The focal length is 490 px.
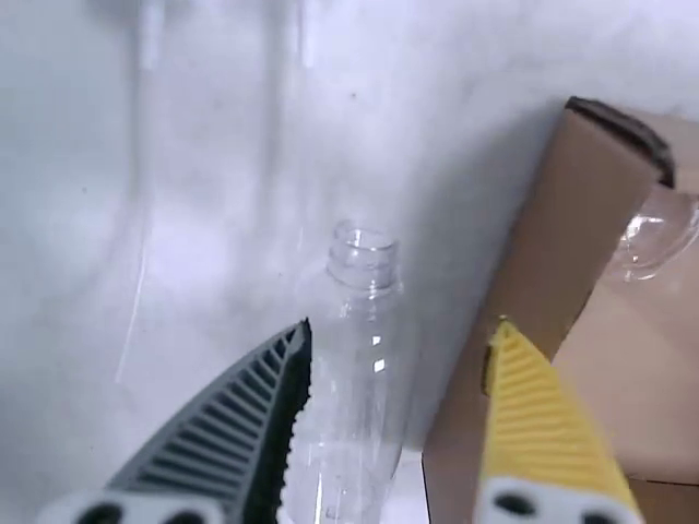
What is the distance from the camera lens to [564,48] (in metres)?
0.132

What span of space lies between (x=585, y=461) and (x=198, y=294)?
0.403ft

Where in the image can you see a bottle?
(352, 367)

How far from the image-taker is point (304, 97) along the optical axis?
13.5 cm

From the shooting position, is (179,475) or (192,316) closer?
(179,475)

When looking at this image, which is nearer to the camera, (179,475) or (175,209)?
(179,475)

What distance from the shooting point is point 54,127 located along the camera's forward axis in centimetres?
13.6

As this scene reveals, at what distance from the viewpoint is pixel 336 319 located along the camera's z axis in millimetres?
171

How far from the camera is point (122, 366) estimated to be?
0.177 m

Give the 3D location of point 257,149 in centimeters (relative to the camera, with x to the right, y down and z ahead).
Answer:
(-2.7, -3.3, 14.1)

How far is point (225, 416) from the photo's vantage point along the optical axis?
0.096 meters

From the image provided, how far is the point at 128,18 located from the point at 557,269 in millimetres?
127

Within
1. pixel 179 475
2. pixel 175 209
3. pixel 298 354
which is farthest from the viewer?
pixel 175 209

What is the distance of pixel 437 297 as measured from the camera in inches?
6.63

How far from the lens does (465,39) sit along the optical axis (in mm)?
130

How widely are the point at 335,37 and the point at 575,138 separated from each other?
2.67 inches

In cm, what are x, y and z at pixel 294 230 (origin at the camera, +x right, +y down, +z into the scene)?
(-1.8, -1.0, 15.4)
